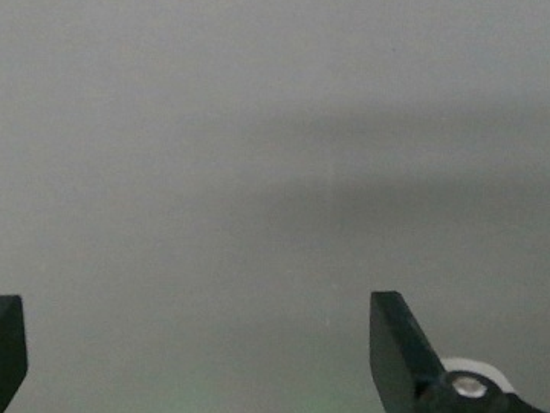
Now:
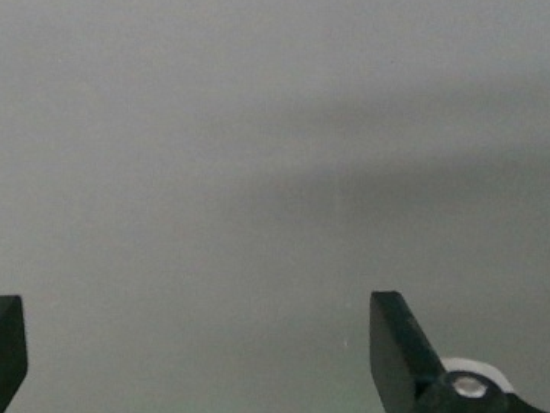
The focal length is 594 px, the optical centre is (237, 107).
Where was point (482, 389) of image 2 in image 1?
on the gripper
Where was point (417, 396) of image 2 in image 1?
on the gripper
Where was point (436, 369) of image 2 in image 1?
on the gripper
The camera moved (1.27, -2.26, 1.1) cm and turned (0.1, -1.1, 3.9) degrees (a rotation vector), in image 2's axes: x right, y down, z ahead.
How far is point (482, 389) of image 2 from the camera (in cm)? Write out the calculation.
Same point in image 1: it moves with the camera, so can't triangulate
Depth by eye ~ 10.2 cm
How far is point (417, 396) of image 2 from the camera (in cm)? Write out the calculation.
Same point in image 1: it moves with the camera, so can't triangulate
Depth by eye ~ 11.4 cm
